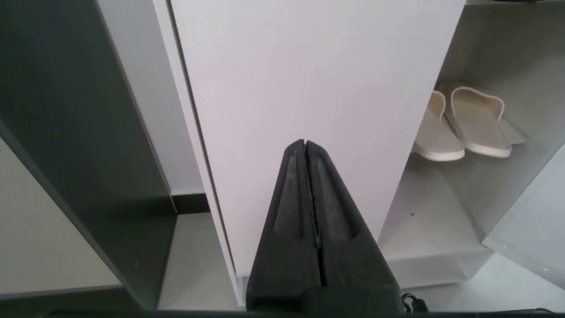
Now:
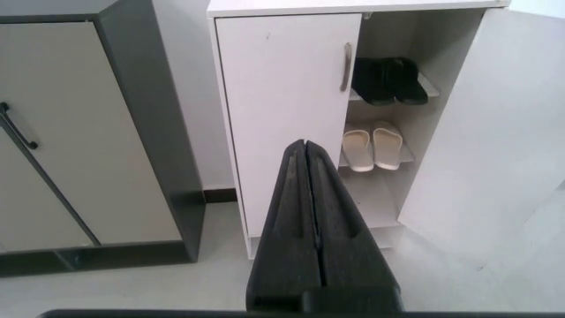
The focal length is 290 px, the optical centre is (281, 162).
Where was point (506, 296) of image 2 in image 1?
out of view
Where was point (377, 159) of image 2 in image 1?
[468, 139]
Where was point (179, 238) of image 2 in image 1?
[115, 281]
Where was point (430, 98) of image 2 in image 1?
out of view
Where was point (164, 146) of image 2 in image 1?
[67, 114]
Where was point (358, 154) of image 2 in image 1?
[431, 131]
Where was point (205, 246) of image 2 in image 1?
[171, 282]
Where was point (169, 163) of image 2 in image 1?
[82, 150]
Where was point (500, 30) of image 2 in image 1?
out of view
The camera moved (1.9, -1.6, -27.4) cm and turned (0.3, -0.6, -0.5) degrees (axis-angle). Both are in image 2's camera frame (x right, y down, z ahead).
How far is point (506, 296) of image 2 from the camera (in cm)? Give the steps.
Same point in image 1: out of view, so can't triangulate
Depth by eye ≈ 68.5 cm
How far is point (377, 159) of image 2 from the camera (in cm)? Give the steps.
Same point in image 1: (468, 139)
Lens distortion: small
With the camera's turn undone = (468, 139) rotated by (-0.3, 0.6, 0.5) degrees = (472, 142)
Disparity in x = 472 - 377 = 95 px
Pixels from centre = 472 - 281 = 191 px
Depth = (focal length * move right - pixels from centre * move ahead) / disparity = (290 * 1.9 - 191 * (-27.4)) / 95 = (551 - (-5233.4)) / 95 = 5784.4 / 95 = 60.9 cm
